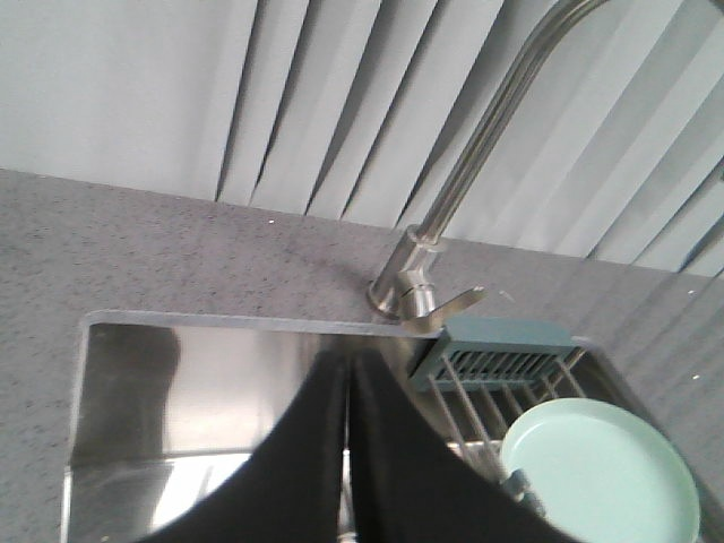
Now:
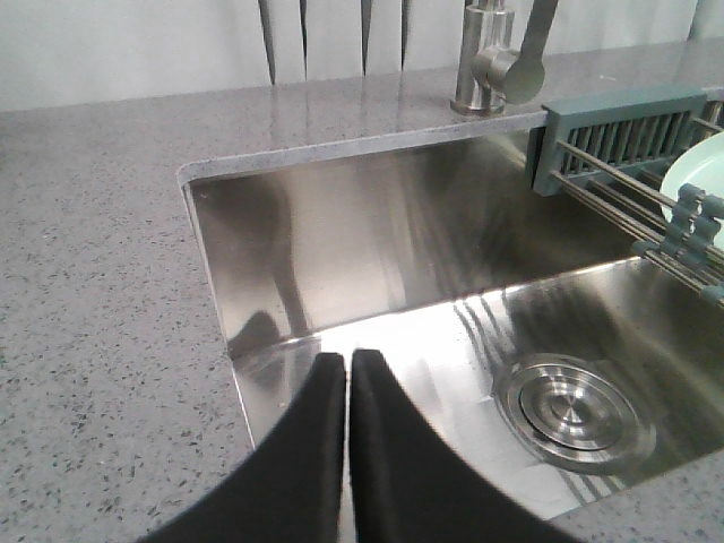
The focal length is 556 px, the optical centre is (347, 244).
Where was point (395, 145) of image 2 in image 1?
[302, 329]
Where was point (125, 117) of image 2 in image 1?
[53, 207]
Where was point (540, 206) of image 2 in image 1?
[411, 394]
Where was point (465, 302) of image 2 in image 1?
hidden
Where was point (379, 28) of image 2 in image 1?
[331, 183]
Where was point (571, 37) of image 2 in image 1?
[494, 231]
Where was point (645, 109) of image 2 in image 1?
[521, 347]
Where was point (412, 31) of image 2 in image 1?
[360, 193]
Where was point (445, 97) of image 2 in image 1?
[365, 277]
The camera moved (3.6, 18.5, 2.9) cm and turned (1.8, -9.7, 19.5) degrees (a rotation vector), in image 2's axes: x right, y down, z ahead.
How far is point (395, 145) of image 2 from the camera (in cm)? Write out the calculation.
Same point in image 1: (302, 329)
Lens distortion: small
Corrected for the turn = (302, 329) rotated by (-1.8, 9.7, -19.5) degrees = (429, 341)
Shift in y = 341 - 145 = 196 px
Pixels from centre = 341 - 244 = 97 px
Depth = (focal length * move down - pixels from centre * move ahead) / shift = (556 * 18.5 - 97 * 2.9) / 196 = (10286 - 281.3) / 196 = 10004.7 / 196 = 51.0 cm
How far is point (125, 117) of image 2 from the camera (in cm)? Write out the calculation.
Same point in image 1: (53, 207)
Lens distortion: small
Corrected for the turn = (53, 207) rotated by (-1.8, 9.7, -19.5) degrees = (170, 304)
Shift in y = 304 - 117 = 187 px
Pixels from centre = 304 - 244 = 60 px
Depth = (focal length * move down - pixels from centre * move ahead) / shift = (556 * 18.5 - 60 * 2.9) / 187 = (10286 - 174) / 187 = 10112 / 187 = 54.1 cm
